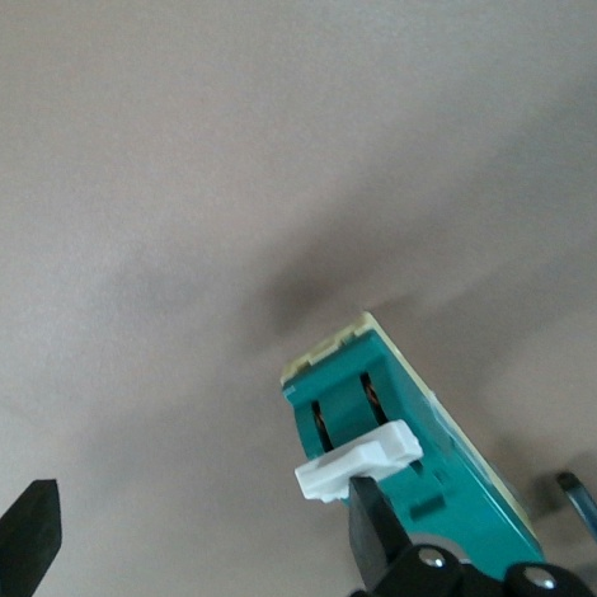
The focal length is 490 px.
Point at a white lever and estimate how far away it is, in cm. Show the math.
Position in the image: (361, 459)
Edge pixels: (303, 492), (414, 436)
Size in pixels = sqrt((414 - 303)^2 + (492 - 436)^2) = 124 px
Physical size ≈ 4.1 cm
Distance = focal length * physical size / size in pixels = 490 * 4.1 / 124 = 16.2 cm
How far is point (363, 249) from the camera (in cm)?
19.1
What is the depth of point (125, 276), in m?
0.215
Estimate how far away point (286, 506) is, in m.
0.240
